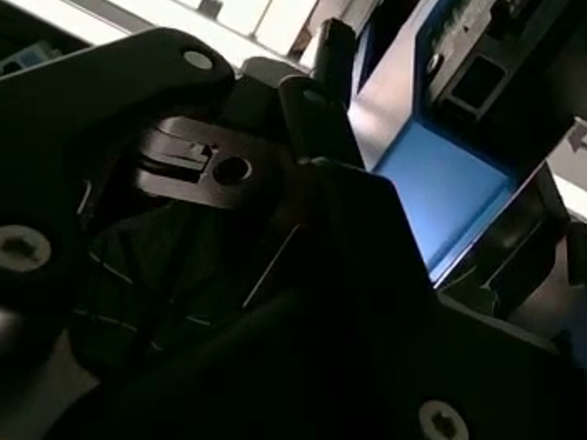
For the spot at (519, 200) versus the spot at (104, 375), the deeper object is the spot at (519, 200).
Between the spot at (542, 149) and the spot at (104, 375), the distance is 75 mm.
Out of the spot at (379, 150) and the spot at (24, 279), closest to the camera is the spot at (24, 279).
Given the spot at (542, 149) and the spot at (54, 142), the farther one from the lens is the spot at (542, 149).
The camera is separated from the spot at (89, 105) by 89 mm.
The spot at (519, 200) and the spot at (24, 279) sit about 94 mm from each other.
